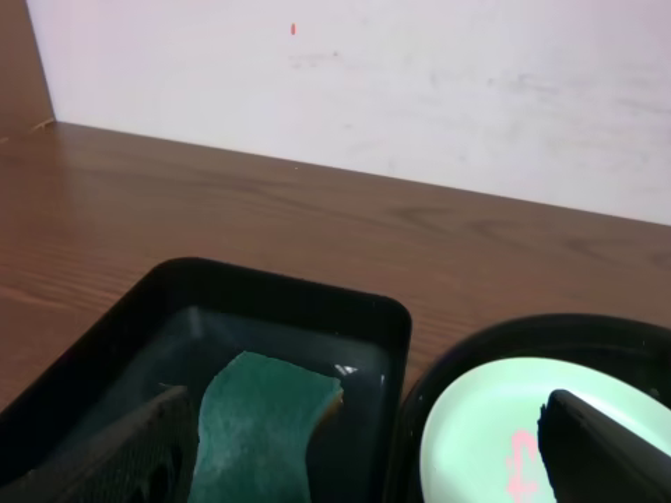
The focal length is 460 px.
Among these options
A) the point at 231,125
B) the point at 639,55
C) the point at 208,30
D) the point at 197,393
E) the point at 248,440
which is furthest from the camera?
the point at 231,125

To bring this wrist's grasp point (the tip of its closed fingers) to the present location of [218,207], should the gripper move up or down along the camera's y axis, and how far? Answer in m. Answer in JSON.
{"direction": "up", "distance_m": 0.082}

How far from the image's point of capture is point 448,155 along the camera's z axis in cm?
56.8

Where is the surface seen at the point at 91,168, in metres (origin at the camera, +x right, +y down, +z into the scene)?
(-0.290, -0.099, 0.562)

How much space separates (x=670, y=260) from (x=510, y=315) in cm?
24.8

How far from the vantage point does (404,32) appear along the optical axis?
1.658ft

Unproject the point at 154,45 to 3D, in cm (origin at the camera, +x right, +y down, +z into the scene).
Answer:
(-22.5, -25.7, 58.2)

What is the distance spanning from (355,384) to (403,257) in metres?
0.172

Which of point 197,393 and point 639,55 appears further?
point 639,55

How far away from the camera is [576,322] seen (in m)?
0.348

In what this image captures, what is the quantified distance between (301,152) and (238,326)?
32.6 centimetres

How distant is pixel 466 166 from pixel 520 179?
0.071 meters

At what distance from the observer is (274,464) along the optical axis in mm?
224

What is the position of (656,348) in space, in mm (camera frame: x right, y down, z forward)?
(255, 77, 340)

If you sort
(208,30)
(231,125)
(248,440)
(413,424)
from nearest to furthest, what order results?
1. (248,440)
2. (413,424)
3. (208,30)
4. (231,125)

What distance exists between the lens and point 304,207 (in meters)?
0.519

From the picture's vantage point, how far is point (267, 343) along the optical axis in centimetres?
33.4

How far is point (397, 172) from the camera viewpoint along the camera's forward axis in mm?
594

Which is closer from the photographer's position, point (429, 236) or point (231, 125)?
point (429, 236)

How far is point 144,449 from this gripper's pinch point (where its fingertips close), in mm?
42

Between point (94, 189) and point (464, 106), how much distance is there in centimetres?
43.2

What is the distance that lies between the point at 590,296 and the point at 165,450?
1.388 ft

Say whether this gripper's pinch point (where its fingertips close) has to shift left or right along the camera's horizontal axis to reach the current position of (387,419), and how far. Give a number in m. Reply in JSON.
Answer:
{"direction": "right", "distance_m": 0.026}

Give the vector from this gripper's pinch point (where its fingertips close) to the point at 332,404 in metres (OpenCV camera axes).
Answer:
(-0.008, 0.054, 0.166)

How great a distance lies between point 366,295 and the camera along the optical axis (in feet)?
1.053

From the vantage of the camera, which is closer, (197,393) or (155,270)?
(197,393)

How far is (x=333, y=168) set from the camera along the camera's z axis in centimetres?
61.4
